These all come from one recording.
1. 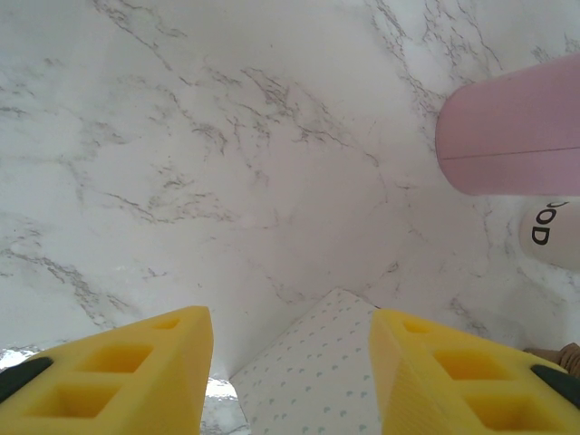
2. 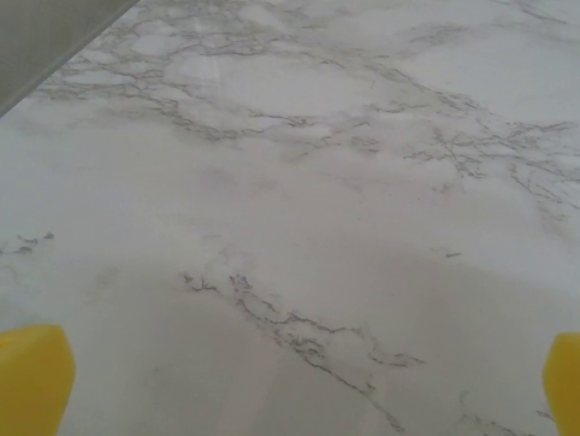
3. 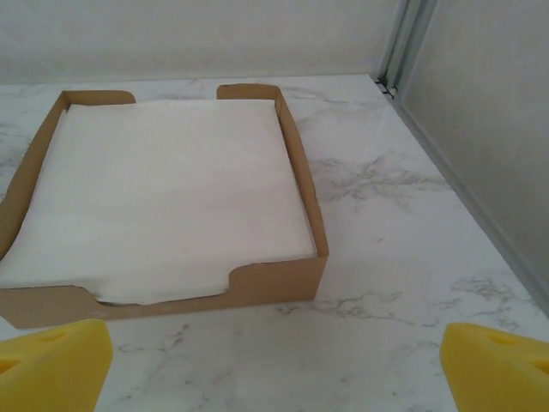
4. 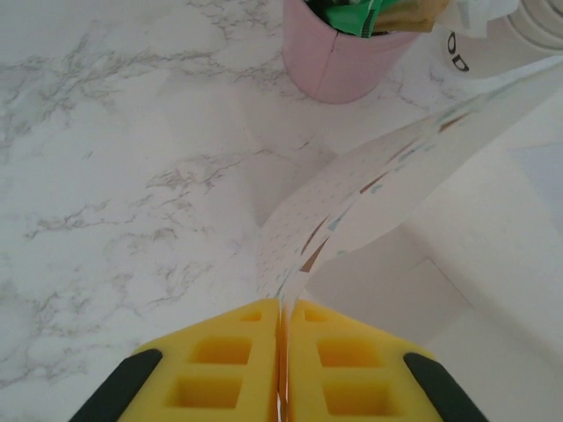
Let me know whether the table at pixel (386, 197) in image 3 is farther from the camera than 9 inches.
Yes
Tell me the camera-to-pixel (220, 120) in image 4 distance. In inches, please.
13.6
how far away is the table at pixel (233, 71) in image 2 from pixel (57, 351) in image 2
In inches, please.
8.6
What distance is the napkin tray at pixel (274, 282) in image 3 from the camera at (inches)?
8.6
